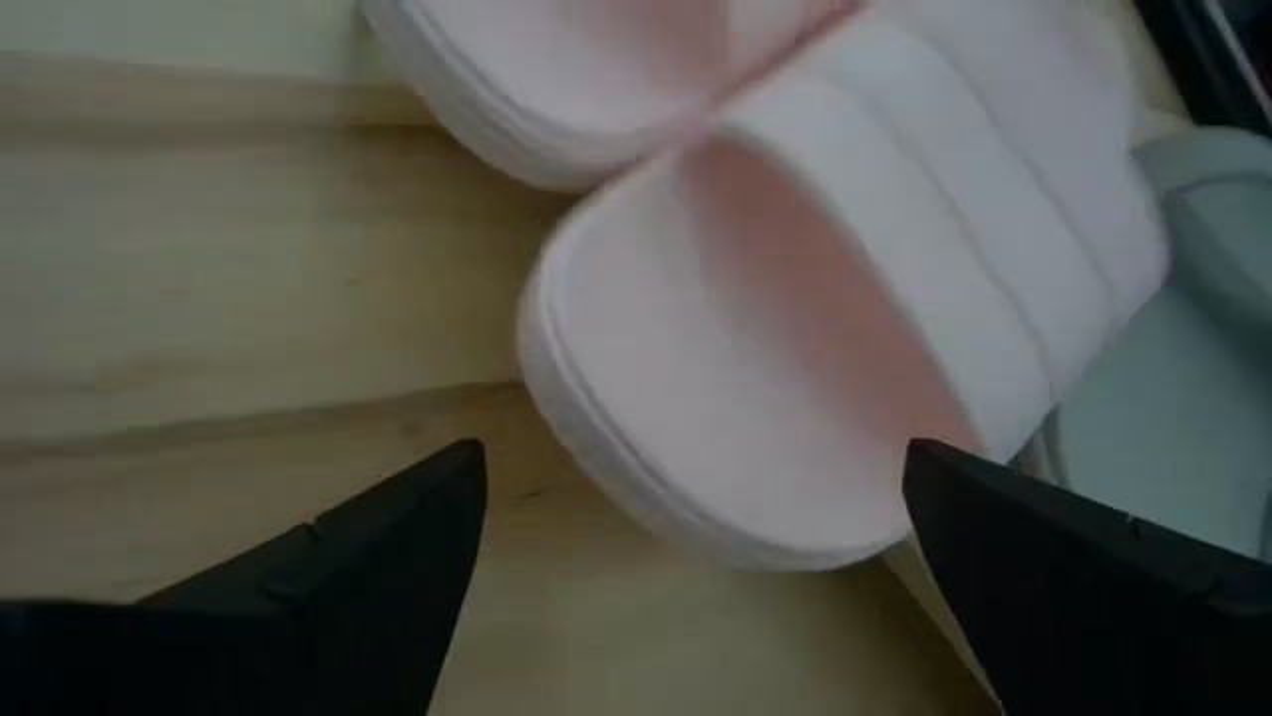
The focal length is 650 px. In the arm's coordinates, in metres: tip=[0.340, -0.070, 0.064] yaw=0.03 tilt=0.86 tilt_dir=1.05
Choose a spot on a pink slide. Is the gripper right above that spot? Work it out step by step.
Pink slide: pixel (849, 285)
Spot straight below the gripper: (699, 475)
Gap right in the picture ≈ 0.024 m
Gap up in the picture ≈ 0.035 m
Picture right, in the arm's axes = (cos(yaw), sin(yaw)) = (cos(0.03), sin(0.03)) = (1.000, 0.030)
Picture up, in the arm's axes = (-sin(yaw), cos(yaw)) = (-0.030, 1.000)
Move = gap right × picture right + gap up × picture up = 0.024 × (1.000, 0.030) + 0.035 × (-0.030, 1.000) = (0.023, 0.036) m
New position = tip + move = (0.340, -0.070) + (0.023, 0.036) = (0.363, -0.034) m
Length of the move = √(0.023² + 0.036²) = 0.043 m
Lined up (within 0.02 m)? 0.043 ≥ 0.02, so no
